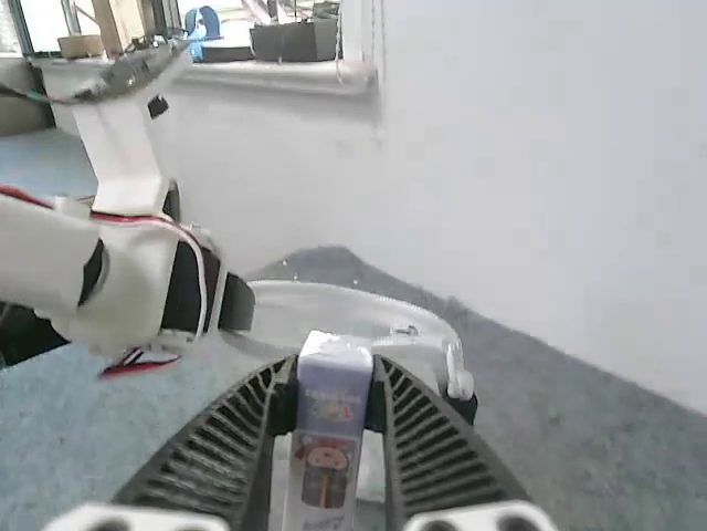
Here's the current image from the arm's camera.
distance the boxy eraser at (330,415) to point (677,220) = 17 in
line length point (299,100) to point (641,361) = 24 in
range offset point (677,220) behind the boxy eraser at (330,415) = 13 in
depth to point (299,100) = 31 in
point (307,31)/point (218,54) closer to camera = point (307,31)
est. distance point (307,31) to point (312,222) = 12 in
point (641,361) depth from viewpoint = 20 in
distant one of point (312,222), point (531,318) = point (312,222)
